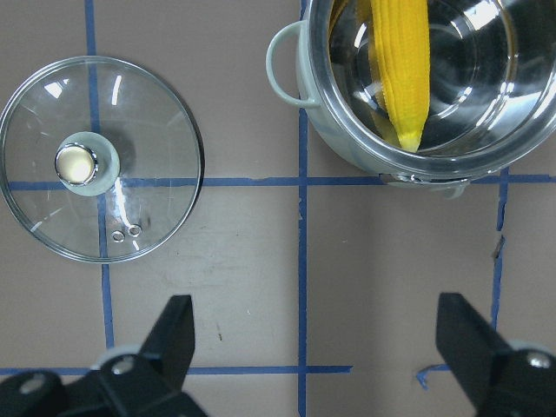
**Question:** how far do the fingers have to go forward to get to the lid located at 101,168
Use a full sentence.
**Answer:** The fingertips would draw level with the lid located at 101,168 after a forward move of 0.278 m.

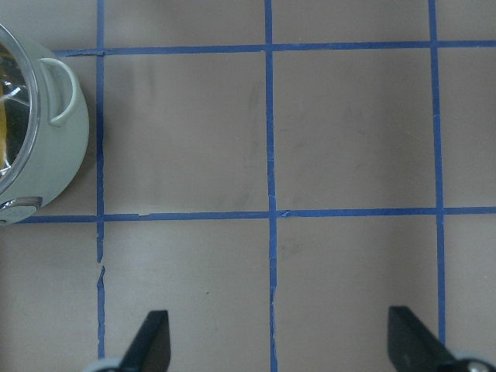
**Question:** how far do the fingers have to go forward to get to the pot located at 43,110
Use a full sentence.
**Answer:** The fingertips would draw level with the pot located at 43,110 after a forward move of 0.236 m.

